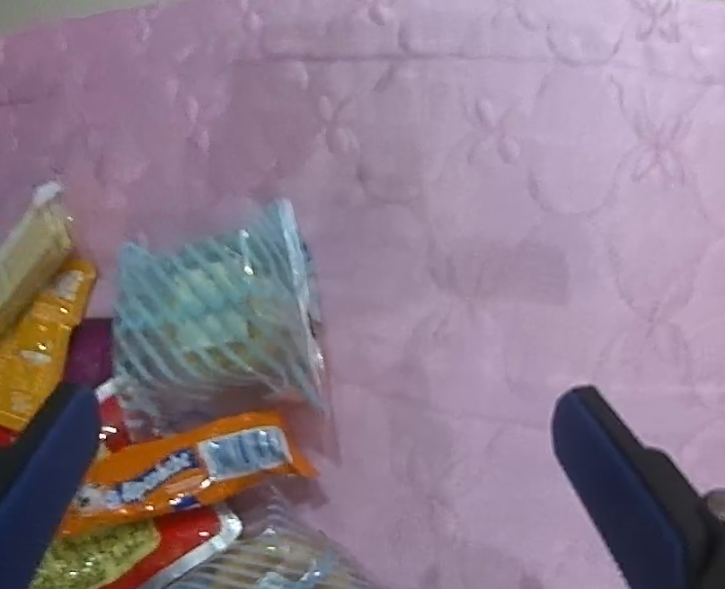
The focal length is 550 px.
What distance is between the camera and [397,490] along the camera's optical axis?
0.204 meters

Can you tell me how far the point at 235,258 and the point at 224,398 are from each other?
55 millimetres

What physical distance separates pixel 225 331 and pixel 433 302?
82 millimetres

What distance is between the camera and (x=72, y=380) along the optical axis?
0.236m

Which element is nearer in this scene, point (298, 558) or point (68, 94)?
point (298, 558)

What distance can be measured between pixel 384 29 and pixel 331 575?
9.82 inches

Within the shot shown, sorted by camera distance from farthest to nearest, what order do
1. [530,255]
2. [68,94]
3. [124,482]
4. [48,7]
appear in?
[48,7]
[68,94]
[530,255]
[124,482]

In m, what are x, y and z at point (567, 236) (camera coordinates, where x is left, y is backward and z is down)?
(-0.084, -0.213, -0.022)

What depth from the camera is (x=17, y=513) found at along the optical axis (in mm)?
71

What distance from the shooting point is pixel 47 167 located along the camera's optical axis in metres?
0.287

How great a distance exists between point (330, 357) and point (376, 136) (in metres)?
0.101

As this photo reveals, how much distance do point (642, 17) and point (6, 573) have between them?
0.312 metres

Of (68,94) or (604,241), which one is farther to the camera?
(68,94)

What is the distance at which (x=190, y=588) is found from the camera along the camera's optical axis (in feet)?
0.595

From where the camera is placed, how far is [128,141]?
0.275m

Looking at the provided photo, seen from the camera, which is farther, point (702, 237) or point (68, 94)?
point (68, 94)

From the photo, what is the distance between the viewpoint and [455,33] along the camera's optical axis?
24.5 centimetres

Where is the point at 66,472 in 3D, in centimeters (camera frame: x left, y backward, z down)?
(5.6, -9.1, 3.6)

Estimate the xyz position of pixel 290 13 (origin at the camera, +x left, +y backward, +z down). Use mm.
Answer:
(38, -271, -153)

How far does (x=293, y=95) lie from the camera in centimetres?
25.6

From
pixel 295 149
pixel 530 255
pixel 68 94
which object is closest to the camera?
pixel 530 255

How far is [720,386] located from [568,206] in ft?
0.326

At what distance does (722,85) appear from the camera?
20.8 cm
